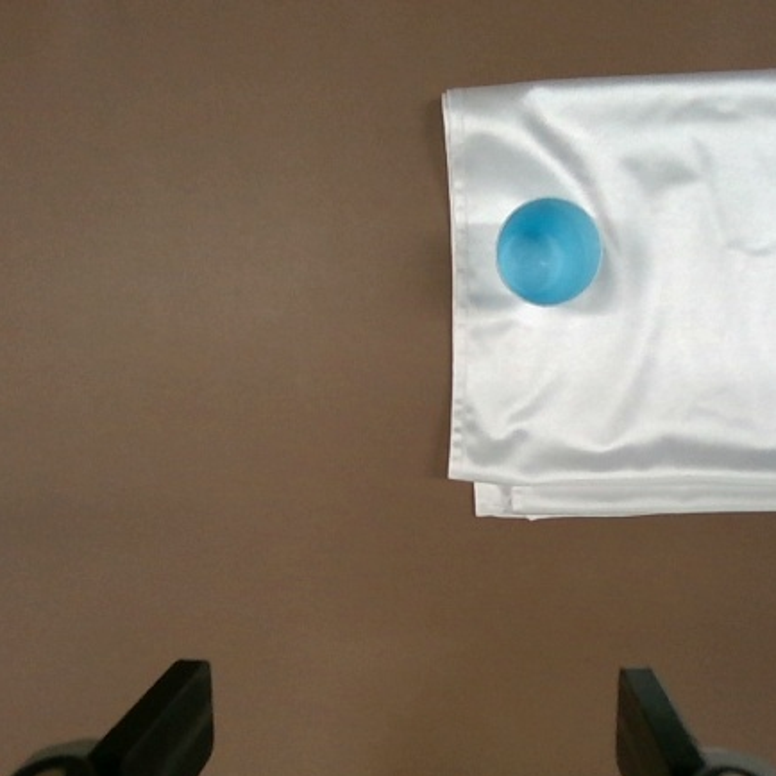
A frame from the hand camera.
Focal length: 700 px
Measured across, the blue cup comes to 0.073 m.
